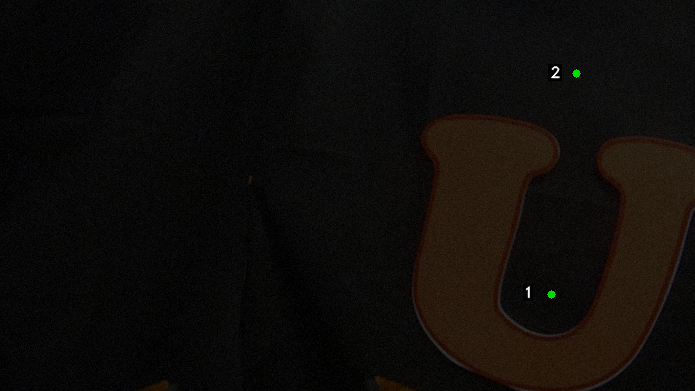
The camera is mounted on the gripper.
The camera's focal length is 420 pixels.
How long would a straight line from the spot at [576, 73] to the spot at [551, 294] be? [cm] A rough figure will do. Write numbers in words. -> Twenty-four centimetres
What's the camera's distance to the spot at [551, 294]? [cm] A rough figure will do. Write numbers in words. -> Thirty-five centimetres
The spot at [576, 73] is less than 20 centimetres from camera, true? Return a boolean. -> False
